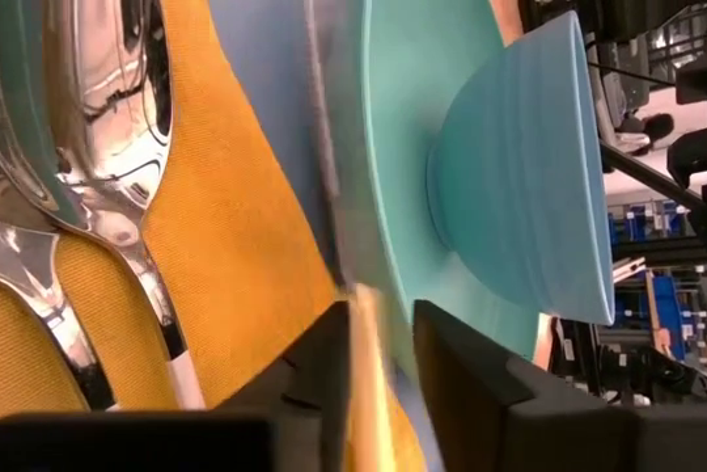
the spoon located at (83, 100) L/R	left
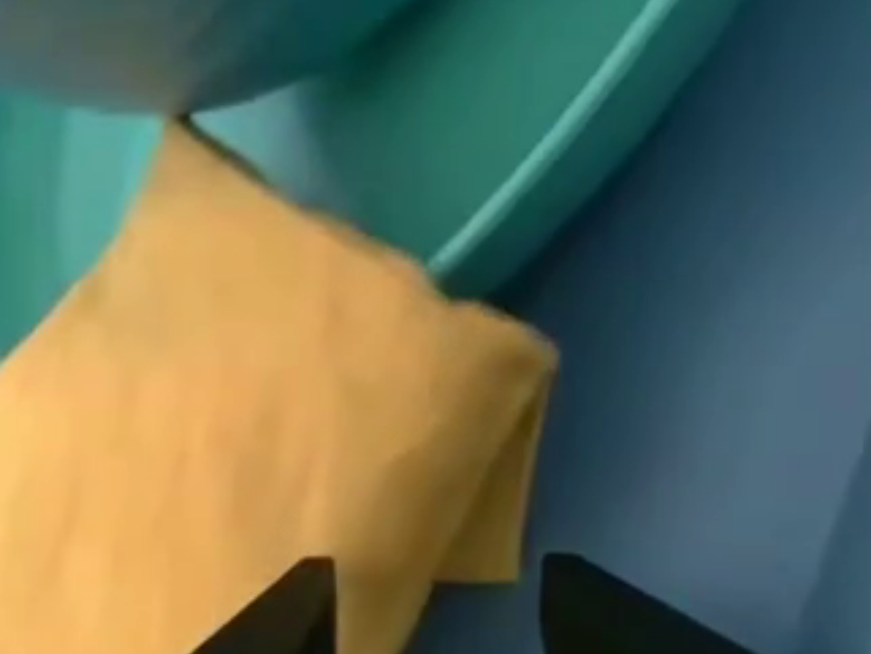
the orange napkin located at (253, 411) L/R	left
